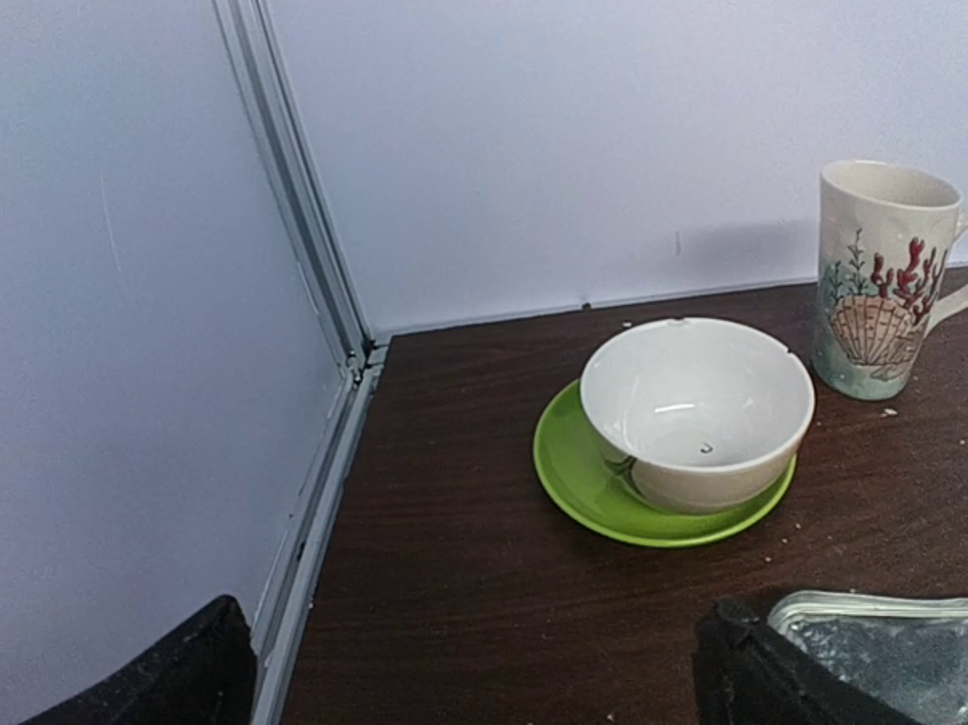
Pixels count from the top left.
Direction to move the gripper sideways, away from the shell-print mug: left.
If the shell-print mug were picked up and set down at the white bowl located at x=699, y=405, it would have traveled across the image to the left.
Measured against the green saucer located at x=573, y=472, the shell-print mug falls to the right in the image.
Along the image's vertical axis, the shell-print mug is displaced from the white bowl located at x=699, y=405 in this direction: up.
